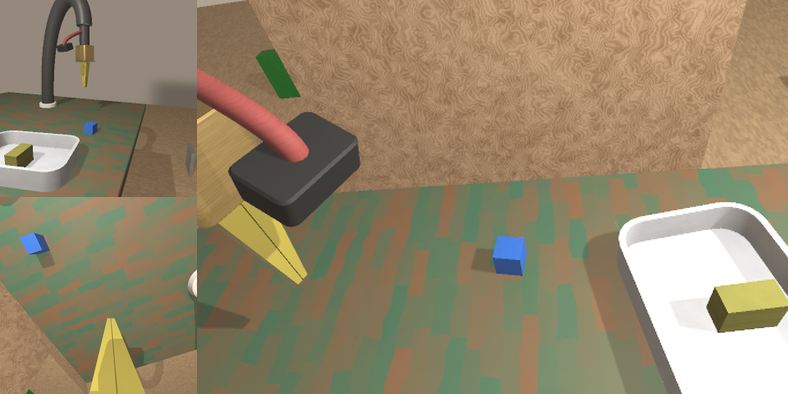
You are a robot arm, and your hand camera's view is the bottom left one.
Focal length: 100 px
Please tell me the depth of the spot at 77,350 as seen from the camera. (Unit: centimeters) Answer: 37.8 cm
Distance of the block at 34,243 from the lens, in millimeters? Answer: 230 mm
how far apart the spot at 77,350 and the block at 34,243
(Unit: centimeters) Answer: 33.8 cm
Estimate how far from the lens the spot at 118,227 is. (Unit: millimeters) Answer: 233 mm
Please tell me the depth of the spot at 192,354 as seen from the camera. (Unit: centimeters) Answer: 153.3 cm
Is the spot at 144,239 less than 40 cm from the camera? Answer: yes
